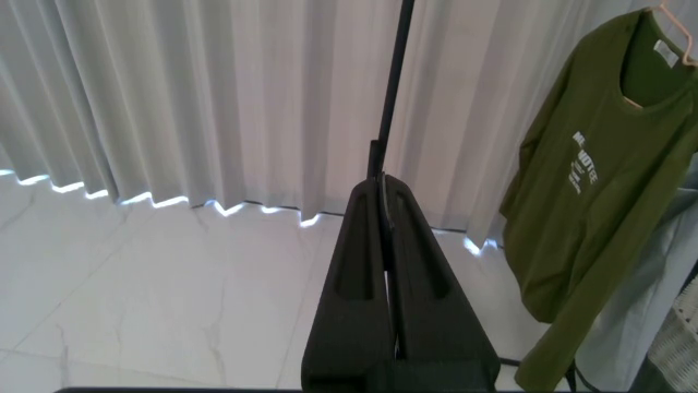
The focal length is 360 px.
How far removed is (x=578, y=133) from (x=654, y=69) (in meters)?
0.165

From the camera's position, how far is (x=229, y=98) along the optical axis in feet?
4.841

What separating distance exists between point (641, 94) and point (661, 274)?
1.019ft

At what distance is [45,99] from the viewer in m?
1.511

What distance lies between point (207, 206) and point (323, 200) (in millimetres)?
573

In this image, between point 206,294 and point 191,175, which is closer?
point 206,294

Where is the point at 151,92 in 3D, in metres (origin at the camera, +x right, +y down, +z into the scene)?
(-0.809, -0.433, 1.431)

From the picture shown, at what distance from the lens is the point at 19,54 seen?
4.609 ft

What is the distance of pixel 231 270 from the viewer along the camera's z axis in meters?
1.425

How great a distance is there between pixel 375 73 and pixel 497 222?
2.841ft

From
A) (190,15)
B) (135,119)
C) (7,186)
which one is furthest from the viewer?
(7,186)

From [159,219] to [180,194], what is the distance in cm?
17.1

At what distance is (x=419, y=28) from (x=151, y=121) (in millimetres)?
1163

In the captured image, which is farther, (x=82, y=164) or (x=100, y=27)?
(x=82, y=164)

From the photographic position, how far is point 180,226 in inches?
63.34

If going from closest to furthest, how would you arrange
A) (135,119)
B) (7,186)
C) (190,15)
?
1. (190,15)
2. (135,119)
3. (7,186)

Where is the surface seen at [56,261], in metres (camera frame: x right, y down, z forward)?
(-1.165, 0.250, 1.385)

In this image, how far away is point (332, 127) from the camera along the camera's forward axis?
1.540 metres

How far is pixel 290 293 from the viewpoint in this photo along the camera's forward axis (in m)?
1.359

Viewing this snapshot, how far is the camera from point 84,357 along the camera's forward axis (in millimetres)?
1082

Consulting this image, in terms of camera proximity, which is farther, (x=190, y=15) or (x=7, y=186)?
(x=7, y=186)

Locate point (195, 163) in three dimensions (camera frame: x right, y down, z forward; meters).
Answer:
(-0.705, -0.162, 1.623)

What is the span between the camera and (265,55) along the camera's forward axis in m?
1.355
